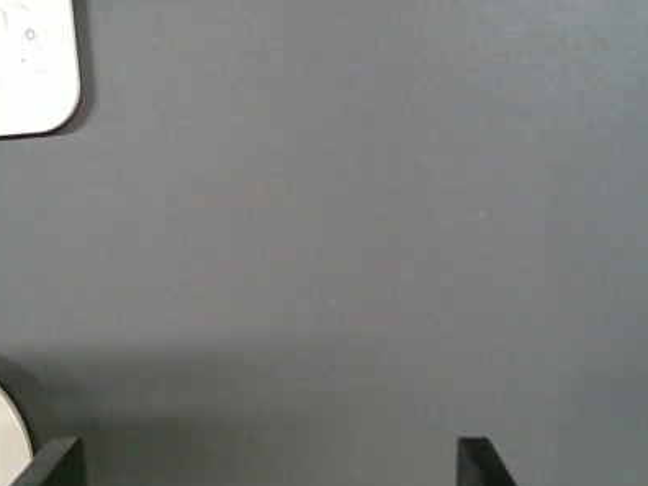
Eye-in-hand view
Q: Please tell me the depth of pixel (x=69, y=13) as seen from the camera.
(A) 22 cm
(B) 10 cm
(C) 47 cm
(D) 5 cm
A: (C)
Q: Distance of pixel (x=612, y=41) from the lens?
(A) 89 cm
(B) 44 cm
A: (B)
Q: What's the depth of pixel (x=591, y=333) in this frame?
(A) 30 cm
(B) 46 cm
(C) 73 cm
(D) 115 cm
A: (B)
Q: Estimate the distance from the camera to pixel (x=162, y=156).
(A) 83 cm
(B) 48 cm
(C) 28 cm
(D) 143 cm
A: (B)
Q: Distance of pixel (x=351, y=20) relative to pixel (x=162, y=156)?
(A) 32 cm
(B) 61 cm
(C) 17 cm
A: (C)
Q: the depth at pixel (x=532, y=100)?
(A) 45 cm
(B) 72 cm
A: (A)
Q: what is distance of pixel (x=351, y=20) to the camera
(A) 45 cm
(B) 150 cm
(C) 67 cm
(D) 101 cm
A: (A)
Q: What depth would a depth sensor at the camera report for pixel (x=503, y=10)?
(A) 44 cm
(B) 22 cm
A: (A)
